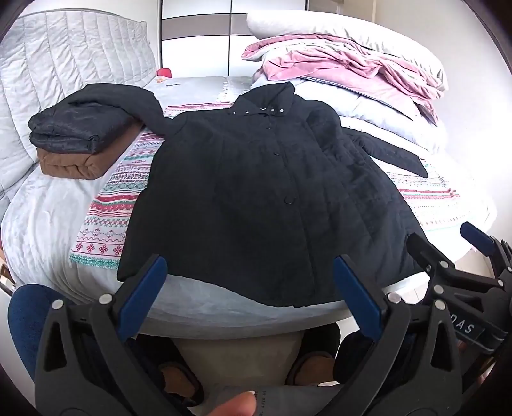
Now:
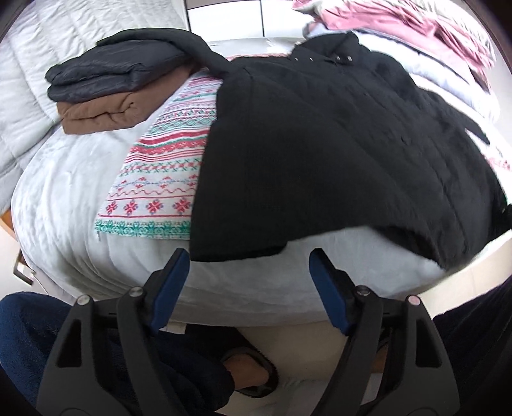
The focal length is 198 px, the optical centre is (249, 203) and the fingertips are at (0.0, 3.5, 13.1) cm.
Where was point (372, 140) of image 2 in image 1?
[249, 207]
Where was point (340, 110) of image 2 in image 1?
[237, 176]
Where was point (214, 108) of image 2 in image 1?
[148, 174]
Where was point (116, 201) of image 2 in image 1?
[81, 243]
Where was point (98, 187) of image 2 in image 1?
[70, 229]
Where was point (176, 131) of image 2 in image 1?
[120, 193]
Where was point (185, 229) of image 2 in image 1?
[119, 265]
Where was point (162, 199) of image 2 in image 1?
[108, 245]
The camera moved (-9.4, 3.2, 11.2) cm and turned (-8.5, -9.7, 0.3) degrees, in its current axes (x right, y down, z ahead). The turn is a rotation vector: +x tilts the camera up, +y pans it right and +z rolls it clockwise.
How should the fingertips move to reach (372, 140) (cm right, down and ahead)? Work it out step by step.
In image 1: (249, 207)
Lens distortion: too large to triangulate
Depth by eye ≈ 18.7 cm
Right of the camera ≈ 14.0 cm
Down from the camera ≈ -7.2 cm
From the fingertips = (right, down, depth) - fingertips = (14.0, -7.2, 18.7) - (0.0, 3.5, 13.1) = (14.0, -10.7, 5.6) cm
Between the fingers? no
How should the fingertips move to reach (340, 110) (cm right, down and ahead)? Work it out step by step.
In image 1: (237, 176)
Lens distortion: too large to triangulate
Depth by eye ≈ 23.1 cm
Right of the camera ≈ 12.6 cm
Down from the camera ≈ -12.9 cm
From the fingertips = (right, down, depth) - fingertips = (12.6, -12.9, 23.1) - (0.0, 3.5, 13.1) = (12.6, -16.4, 10.0) cm
Between the fingers? no
